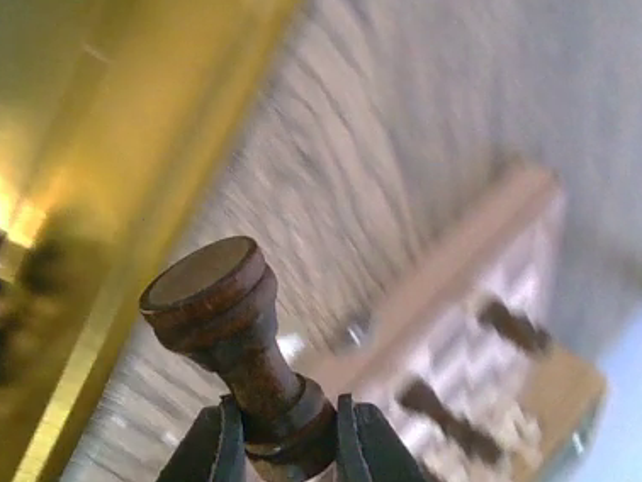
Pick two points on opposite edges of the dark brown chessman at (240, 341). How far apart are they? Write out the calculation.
True size ≈ 3.4 cm
Opposite edges: (185, 258), (325, 467)
Size in the image = sqrt((325 - 185)^2 + (467 - 258)^2) = 252 px
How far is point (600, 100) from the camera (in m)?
0.406
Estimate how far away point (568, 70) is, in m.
0.350
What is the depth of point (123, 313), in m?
0.138
